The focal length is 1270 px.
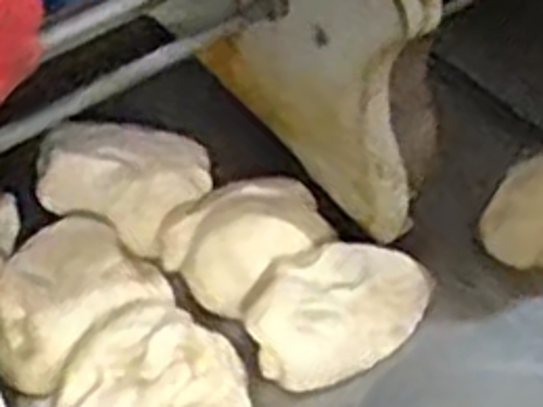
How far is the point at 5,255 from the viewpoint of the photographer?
60.9cm

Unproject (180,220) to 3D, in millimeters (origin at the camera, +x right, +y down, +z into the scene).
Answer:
(-45, 8, 631)

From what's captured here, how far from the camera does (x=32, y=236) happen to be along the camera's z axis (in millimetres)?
614

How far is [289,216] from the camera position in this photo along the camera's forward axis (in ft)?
2.06

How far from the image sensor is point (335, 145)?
61.6cm

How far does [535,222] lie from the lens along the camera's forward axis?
2.101ft

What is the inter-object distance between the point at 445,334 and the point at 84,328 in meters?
0.17

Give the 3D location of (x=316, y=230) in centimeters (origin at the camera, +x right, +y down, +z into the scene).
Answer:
(2.2, 1.3, 62.7)

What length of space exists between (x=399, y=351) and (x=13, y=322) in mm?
180

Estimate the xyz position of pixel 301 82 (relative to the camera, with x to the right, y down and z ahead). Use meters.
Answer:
(0.015, -0.058, 0.610)

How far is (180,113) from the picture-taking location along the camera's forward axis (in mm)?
663

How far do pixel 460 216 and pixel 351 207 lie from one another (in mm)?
103

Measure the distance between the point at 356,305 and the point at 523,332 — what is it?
91mm

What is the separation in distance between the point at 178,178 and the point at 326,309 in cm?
10.7

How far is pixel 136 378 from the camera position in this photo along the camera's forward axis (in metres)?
0.56

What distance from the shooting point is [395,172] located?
1.979 ft

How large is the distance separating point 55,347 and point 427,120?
20.3 cm

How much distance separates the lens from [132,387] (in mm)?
557
